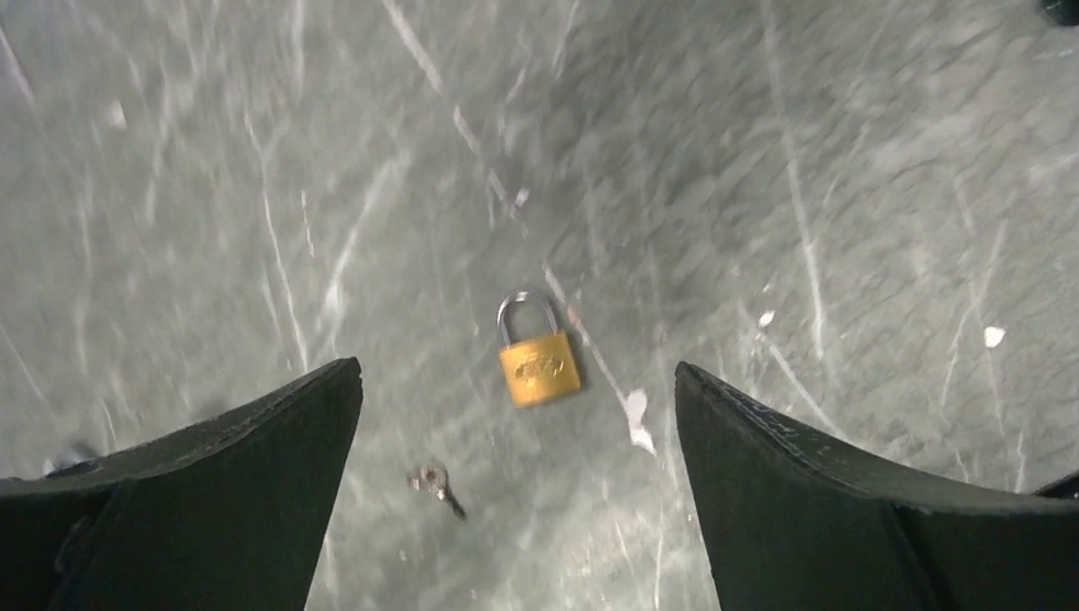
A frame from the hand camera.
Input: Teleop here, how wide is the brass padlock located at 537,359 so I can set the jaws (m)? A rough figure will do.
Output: about 0.04 m
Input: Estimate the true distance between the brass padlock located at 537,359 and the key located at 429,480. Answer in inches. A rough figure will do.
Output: about 4 in
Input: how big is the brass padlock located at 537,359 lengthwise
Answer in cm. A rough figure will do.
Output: about 6 cm
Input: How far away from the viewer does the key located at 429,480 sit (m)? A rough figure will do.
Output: about 0.30 m
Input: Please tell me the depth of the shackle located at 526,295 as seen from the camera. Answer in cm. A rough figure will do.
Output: about 30 cm
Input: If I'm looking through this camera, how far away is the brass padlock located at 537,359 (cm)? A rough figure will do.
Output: about 28 cm
